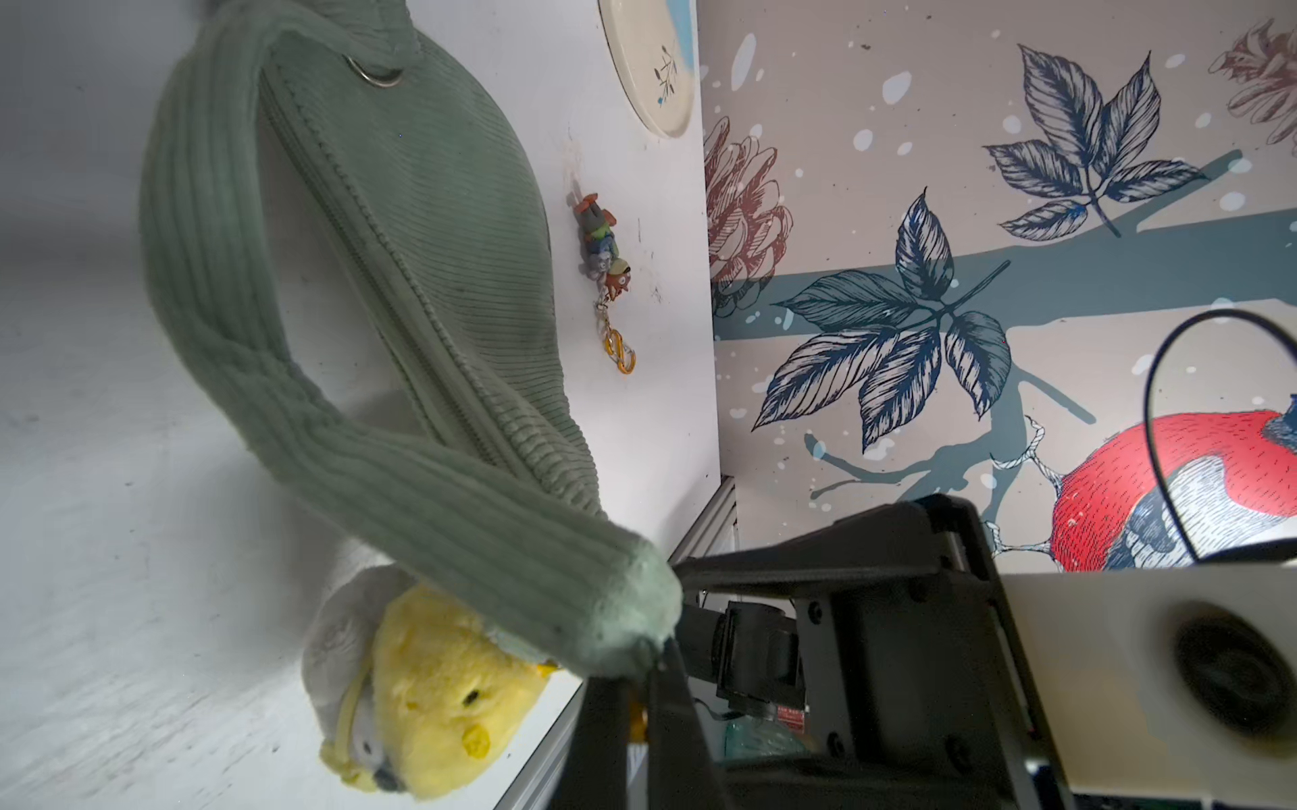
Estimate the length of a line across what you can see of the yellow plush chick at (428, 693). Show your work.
Actual size ≈ 4.8 cm
Opposite edges: (373, 655), (506, 748)
Apparent size = √((506 − 373)² + (748 − 655)²) = 162 px
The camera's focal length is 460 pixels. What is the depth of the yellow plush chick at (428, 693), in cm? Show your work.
Depth = focal length × actual size / apparent size = 460 × 4.8 / 162 = 13.6 cm
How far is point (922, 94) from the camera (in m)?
0.562
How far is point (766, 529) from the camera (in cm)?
77.5
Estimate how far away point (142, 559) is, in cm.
14.2
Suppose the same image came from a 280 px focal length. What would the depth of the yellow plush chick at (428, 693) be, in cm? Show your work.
Depth = focal length × actual size / apparent size = 280 × 4.8 / 162 = 8.3 cm
